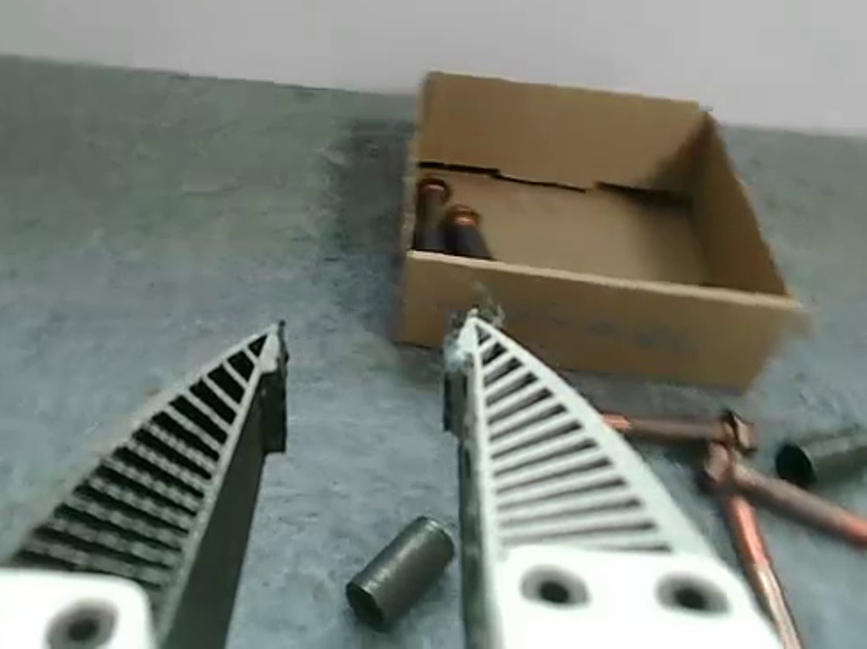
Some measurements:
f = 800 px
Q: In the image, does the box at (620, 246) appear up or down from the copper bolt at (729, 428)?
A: up
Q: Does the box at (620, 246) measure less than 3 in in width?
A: No
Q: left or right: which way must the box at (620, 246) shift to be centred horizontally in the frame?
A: left
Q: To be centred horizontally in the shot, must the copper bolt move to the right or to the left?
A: left
